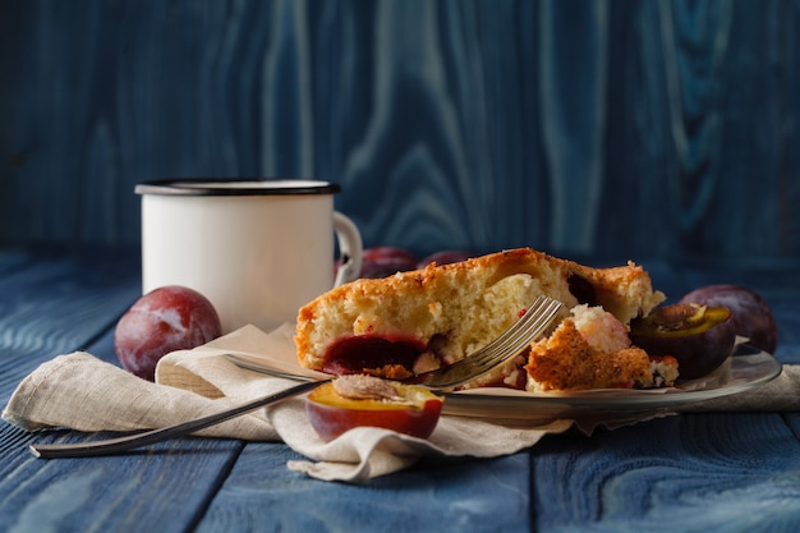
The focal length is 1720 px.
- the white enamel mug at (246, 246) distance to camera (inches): 28.8
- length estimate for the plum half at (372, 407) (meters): 0.045
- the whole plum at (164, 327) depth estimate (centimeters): 68.9
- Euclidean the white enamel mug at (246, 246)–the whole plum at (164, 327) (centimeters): 6.1
